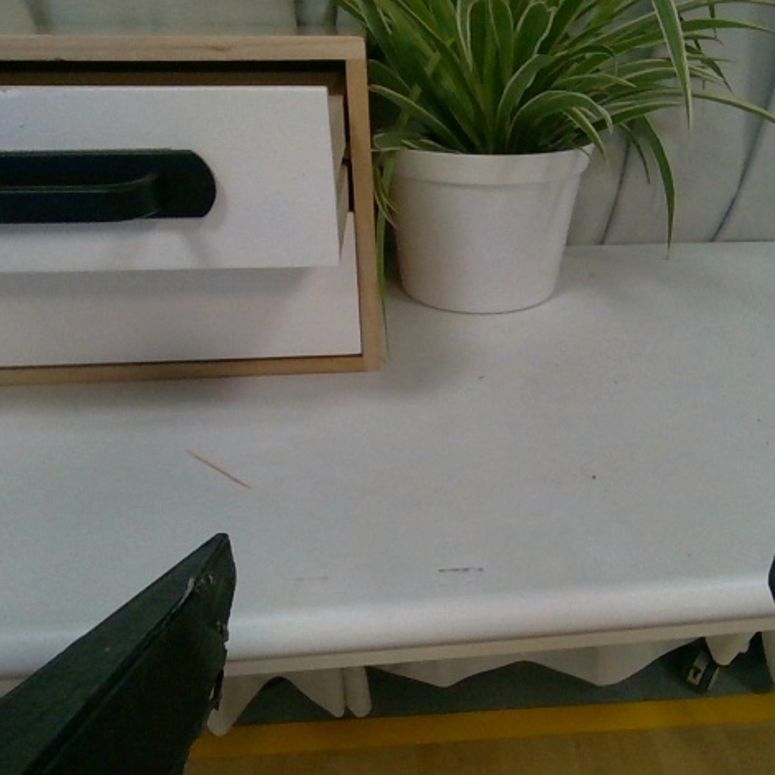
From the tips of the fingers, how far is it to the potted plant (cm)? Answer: 43.9
